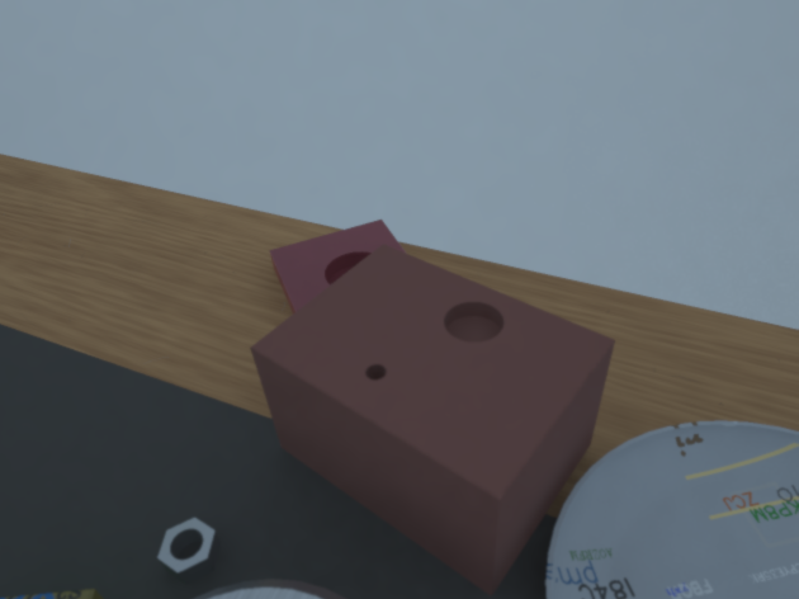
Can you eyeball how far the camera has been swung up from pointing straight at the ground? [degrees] 49
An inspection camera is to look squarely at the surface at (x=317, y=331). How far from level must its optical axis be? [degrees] 90
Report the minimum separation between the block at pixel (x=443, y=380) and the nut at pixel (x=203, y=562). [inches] 1.5
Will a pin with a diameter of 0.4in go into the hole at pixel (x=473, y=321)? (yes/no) yes
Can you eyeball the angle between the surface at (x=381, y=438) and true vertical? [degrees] 0
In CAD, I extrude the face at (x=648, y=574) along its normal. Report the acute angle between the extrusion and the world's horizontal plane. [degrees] 90
